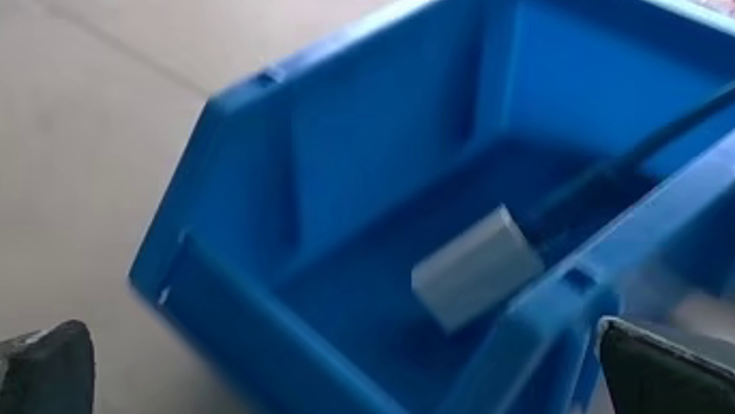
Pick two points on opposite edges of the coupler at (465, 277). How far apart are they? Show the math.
Actual size: about 3.5 cm
Edges: (425, 306), (524, 238)
Apparent size = sqrt((524 - 425)^2 + (306 - 238)^2) = 120 px
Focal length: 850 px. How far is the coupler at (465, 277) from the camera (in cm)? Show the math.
Depth = focal length * actual size / apparent size = 850 * 3.5 / 120 = 24.8 cm
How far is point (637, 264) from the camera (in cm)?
19.0
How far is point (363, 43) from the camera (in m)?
0.248
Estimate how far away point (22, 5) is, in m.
0.462
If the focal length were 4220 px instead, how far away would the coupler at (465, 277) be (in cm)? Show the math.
Depth = focal length * actual size / apparent size = 4220 * 3.5 / 120 = 123.1 cm
